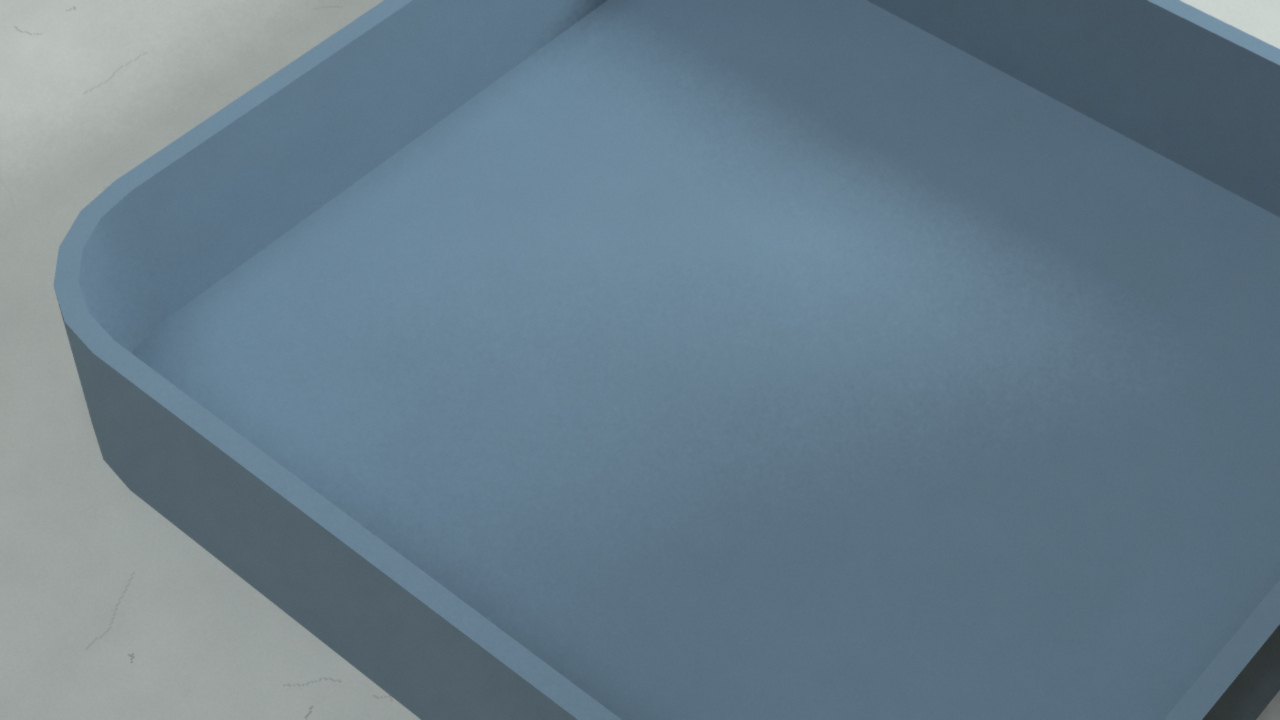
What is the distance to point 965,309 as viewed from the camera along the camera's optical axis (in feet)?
2.056

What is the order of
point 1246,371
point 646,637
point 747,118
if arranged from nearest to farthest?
1. point 646,637
2. point 1246,371
3. point 747,118

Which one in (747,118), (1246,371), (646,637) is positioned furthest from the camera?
(747,118)

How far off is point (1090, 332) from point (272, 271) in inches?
9.26

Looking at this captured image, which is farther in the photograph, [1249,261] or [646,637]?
[1249,261]

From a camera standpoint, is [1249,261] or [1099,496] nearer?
[1099,496]

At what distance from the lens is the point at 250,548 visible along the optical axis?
1.801 ft

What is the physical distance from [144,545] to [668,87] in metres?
0.225

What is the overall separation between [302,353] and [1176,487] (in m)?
0.242

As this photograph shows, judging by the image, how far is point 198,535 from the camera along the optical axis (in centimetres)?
56.9

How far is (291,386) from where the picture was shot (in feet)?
1.987

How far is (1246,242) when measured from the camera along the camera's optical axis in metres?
0.645

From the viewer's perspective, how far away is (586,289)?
63.1 cm

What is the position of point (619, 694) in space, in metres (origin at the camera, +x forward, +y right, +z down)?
(0.540, -0.005, 0.082)

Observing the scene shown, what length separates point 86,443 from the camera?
59.6cm

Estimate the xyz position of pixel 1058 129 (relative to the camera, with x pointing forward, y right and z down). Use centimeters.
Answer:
(67.8, 12.9, -7.1)

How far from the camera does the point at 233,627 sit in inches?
21.88

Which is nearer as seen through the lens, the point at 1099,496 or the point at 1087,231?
the point at 1099,496

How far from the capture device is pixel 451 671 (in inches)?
19.95

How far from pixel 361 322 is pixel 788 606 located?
5.99 inches

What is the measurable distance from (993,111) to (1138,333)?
99mm

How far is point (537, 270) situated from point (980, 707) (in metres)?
0.187

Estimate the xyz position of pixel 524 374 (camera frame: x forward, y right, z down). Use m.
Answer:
(0.609, -0.032, 0.004)
